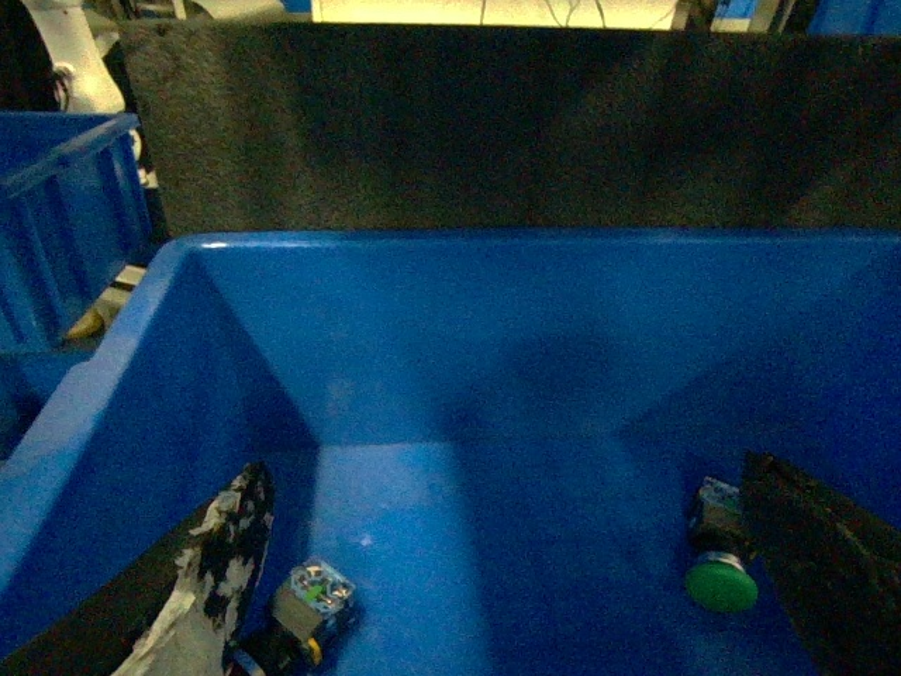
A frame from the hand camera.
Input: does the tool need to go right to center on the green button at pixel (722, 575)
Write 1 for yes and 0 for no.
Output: 1
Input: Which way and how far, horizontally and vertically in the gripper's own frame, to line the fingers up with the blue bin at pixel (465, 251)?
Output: Left: 0.3in / down: 2.0in.
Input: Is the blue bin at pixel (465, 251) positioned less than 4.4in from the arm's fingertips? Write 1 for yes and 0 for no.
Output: 0
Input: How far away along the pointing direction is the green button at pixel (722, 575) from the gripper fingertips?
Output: 5.2in.
